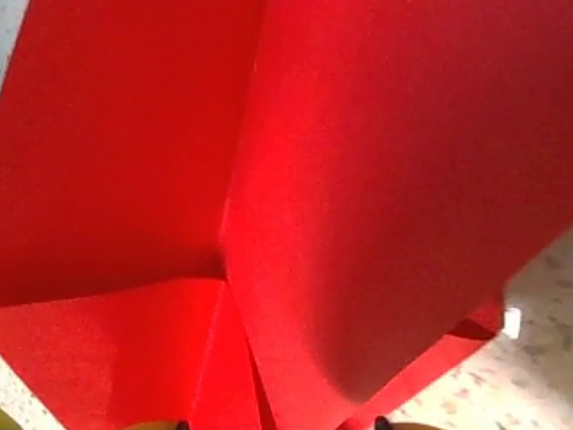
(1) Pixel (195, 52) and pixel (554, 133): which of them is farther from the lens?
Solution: pixel (195, 52)
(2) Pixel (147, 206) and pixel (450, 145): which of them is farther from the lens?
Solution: pixel (147, 206)
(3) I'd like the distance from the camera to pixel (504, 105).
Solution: 8.7 centimetres
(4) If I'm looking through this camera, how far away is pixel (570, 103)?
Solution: 8.2 centimetres
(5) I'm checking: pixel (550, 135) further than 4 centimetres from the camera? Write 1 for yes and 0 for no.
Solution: 1
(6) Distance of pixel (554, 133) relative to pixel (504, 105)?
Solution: 0.7 centimetres
